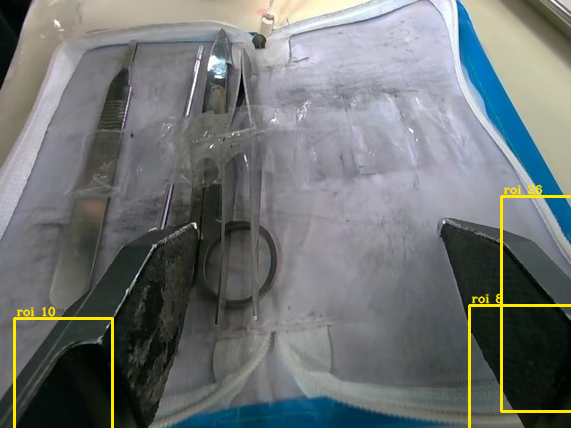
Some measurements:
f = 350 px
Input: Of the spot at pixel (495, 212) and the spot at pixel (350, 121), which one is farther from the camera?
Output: spot at pixel (350, 121)
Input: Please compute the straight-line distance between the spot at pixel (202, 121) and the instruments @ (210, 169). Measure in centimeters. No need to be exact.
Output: 2
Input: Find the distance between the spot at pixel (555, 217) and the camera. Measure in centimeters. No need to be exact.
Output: 10
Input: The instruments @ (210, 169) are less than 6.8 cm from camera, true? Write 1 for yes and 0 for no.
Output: 0
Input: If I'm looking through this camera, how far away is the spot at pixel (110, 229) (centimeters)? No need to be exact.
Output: 11
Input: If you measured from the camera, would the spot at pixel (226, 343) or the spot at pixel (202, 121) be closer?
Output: spot at pixel (226, 343)
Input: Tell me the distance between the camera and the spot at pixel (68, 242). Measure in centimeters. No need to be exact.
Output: 11
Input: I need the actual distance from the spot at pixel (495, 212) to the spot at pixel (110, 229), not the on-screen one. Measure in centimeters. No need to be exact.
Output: 12
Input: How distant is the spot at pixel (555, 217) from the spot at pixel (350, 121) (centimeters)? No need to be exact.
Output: 7
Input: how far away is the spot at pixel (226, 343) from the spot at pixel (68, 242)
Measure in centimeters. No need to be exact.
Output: 6
